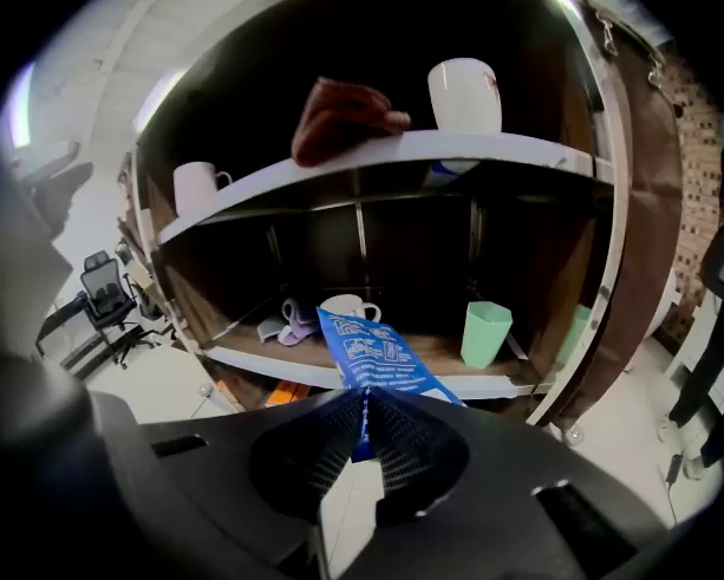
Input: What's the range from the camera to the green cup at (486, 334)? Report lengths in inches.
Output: About 8.5 in from the camera.
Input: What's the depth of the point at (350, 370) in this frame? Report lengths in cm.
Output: Estimated at 12.7 cm.
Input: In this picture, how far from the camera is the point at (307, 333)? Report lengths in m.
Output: Around 0.375 m.
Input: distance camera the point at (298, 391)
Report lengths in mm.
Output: I'd estimate 493 mm.
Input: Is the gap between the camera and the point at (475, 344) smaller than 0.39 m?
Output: Yes
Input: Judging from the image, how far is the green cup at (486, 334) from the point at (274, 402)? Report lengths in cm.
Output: Best guess: 57.7 cm.
